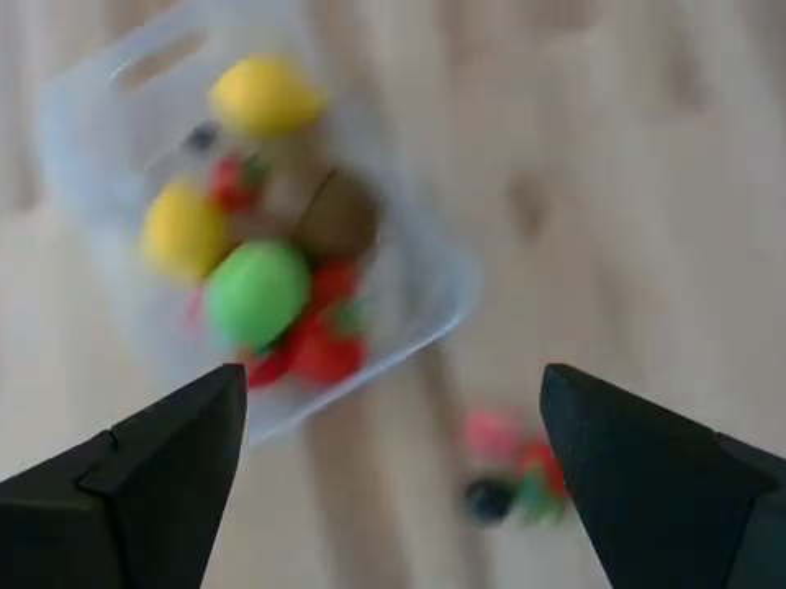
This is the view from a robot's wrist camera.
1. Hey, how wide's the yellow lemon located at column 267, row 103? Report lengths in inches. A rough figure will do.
Something like 2 inches.
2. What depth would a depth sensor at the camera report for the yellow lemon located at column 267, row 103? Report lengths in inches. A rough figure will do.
It's 11 inches away.
